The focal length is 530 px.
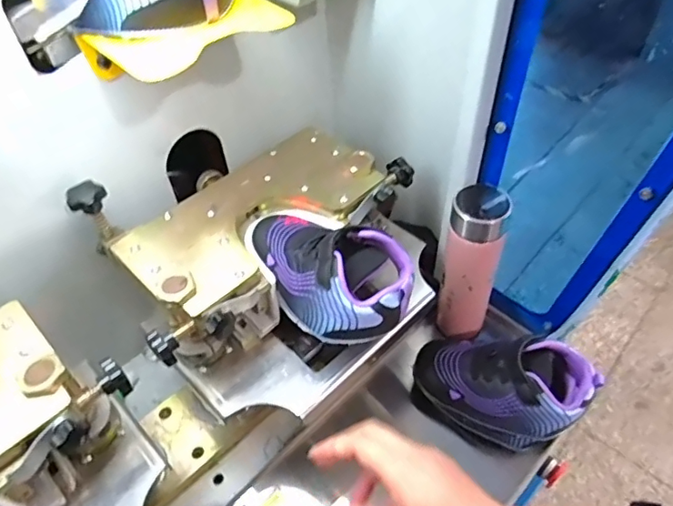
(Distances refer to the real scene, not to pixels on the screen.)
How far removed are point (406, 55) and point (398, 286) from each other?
284 mm

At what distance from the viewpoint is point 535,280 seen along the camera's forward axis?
186.7 centimetres

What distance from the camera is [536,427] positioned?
1.899ft

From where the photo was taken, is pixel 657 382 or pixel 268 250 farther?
pixel 657 382

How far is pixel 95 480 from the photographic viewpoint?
48.9 centimetres

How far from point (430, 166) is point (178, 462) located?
46.6 cm

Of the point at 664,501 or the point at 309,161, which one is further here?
the point at 664,501

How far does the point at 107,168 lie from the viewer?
55.6 cm

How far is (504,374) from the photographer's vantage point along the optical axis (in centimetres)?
59.6

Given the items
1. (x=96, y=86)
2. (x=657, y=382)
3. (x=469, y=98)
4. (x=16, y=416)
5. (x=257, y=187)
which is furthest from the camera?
(x=657, y=382)

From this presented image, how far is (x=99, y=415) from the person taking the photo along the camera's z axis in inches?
19.34

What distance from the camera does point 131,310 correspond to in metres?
0.631

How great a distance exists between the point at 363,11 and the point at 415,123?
5.59 inches

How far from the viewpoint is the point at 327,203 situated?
0.583 m

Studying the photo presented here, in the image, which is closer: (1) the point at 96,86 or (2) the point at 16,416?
(2) the point at 16,416

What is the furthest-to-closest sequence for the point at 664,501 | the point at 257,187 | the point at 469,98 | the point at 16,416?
the point at 664,501, the point at 257,187, the point at 469,98, the point at 16,416

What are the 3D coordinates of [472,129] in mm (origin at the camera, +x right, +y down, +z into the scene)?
(146, -132, 564)

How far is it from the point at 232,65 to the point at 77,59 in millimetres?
164

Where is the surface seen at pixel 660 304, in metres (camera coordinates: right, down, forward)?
(1.104, 0.175, 1.790)

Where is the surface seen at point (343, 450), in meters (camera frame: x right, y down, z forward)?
(0.005, 0.149, 0.398)

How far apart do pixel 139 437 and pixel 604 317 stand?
164.2 centimetres

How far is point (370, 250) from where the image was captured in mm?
526

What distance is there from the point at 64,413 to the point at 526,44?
520 millimetres
